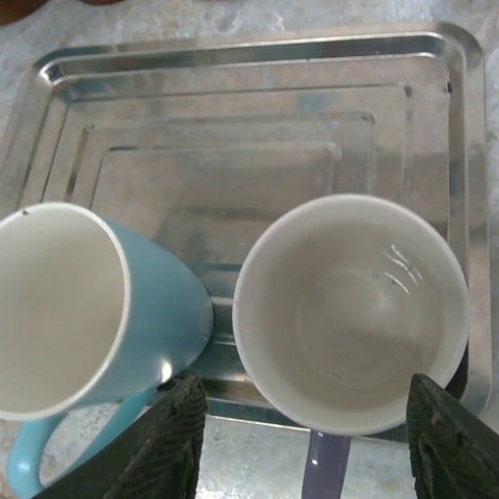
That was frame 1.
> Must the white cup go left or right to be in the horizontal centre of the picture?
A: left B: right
A
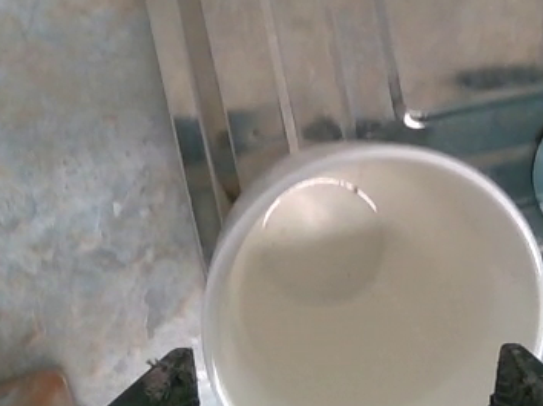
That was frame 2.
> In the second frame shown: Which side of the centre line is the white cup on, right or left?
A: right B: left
A
